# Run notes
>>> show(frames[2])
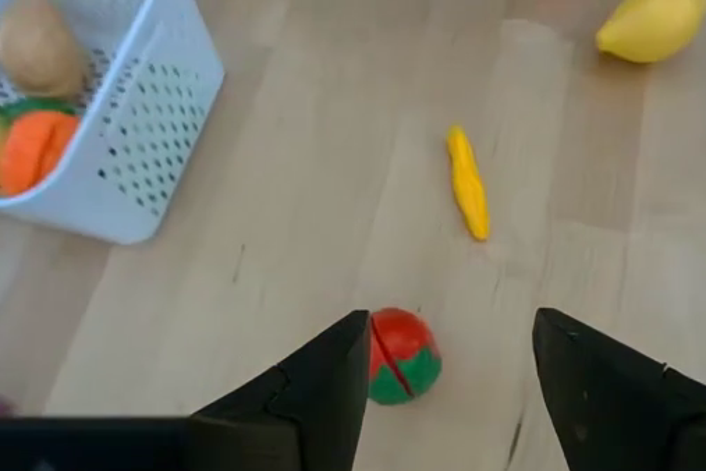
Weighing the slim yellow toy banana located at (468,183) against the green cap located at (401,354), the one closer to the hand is the green cap.
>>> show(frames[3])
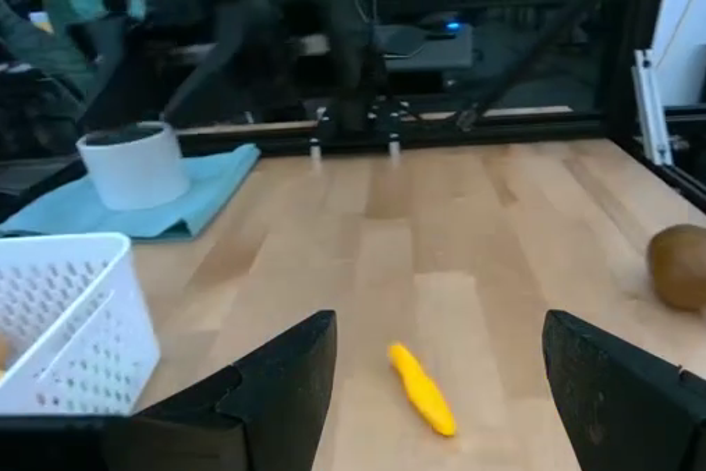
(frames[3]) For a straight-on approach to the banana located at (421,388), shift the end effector zero centimetres to the left and ten centimetres down.
